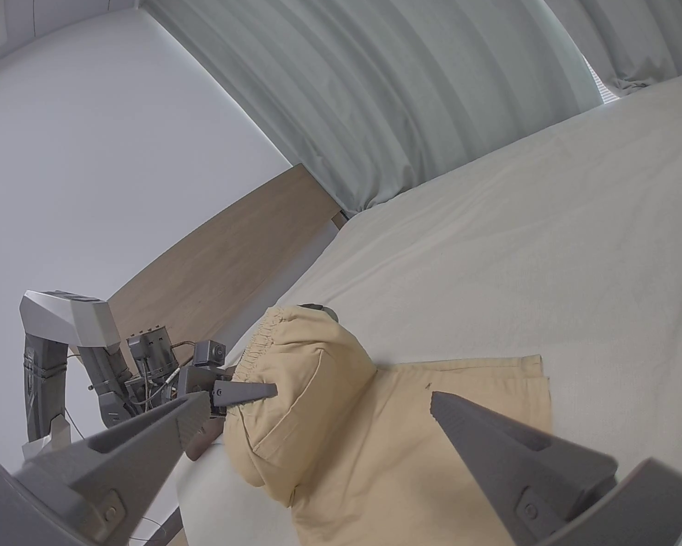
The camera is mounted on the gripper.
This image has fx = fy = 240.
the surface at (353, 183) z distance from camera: 135 cm
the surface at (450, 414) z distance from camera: 8 cm
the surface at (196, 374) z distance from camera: 21 cm
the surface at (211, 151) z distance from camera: 110 cm
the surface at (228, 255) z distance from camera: 100 cm
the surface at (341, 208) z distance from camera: 148 cm
